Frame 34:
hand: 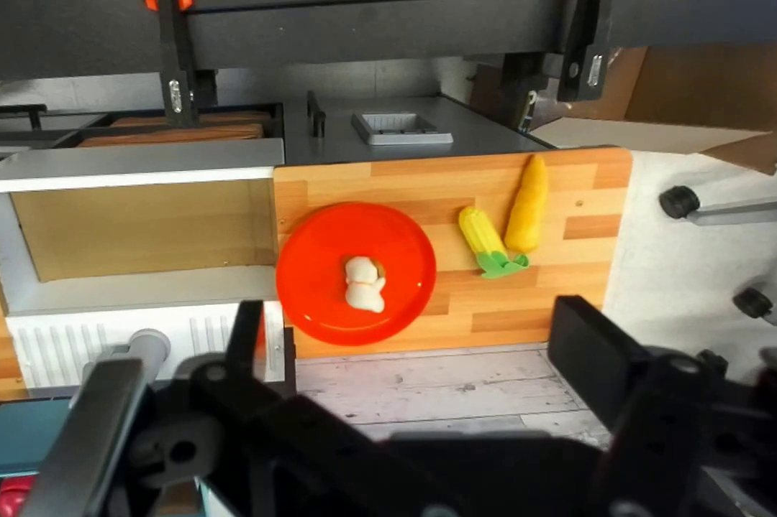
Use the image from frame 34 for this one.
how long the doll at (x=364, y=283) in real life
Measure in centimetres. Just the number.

5.9

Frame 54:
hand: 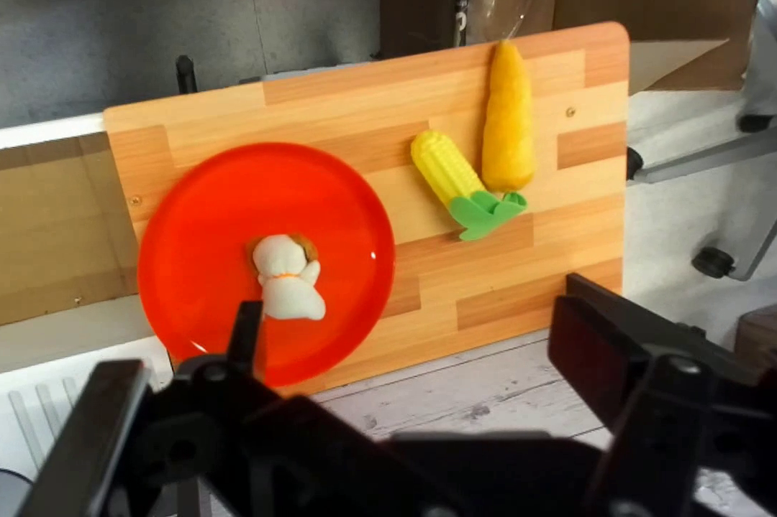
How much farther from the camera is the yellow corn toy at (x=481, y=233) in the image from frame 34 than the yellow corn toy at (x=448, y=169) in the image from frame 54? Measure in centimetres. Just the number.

20.5

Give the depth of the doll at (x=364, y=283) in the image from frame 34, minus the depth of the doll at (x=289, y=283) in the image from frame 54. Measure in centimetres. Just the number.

23.1

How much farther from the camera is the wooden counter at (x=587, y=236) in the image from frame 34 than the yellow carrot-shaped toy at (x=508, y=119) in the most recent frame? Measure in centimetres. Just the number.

24.3

